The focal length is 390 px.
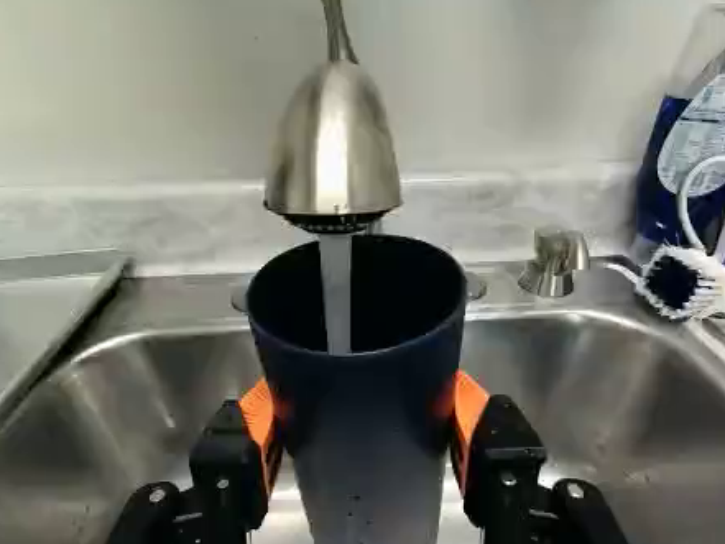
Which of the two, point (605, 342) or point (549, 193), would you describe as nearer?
point (605, 342)

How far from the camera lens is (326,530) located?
14.7 centimetres

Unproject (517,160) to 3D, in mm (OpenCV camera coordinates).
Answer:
(173, -123, 455)

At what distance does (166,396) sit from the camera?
35.8cm

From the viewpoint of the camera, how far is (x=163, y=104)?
1.345 feet

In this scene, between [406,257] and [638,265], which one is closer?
[406,257]

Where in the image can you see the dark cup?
[357,411]

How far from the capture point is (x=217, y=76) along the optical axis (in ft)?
1.319

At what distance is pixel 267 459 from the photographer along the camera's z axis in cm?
13.1

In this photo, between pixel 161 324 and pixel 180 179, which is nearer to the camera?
pixel 161 324

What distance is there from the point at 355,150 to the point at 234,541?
12.6 centimetres

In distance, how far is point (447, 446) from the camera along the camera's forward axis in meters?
0.146

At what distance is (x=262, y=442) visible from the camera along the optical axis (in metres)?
0.128

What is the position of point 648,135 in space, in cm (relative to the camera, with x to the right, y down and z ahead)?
(31.6, -14.9, 44.7)

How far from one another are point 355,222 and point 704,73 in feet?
1.391

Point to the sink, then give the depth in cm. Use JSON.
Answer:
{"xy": [68, 475], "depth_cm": 29.3}

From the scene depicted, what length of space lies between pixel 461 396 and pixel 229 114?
378mm

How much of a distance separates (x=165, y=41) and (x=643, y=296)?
510 millimetres

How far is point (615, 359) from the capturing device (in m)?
0.357
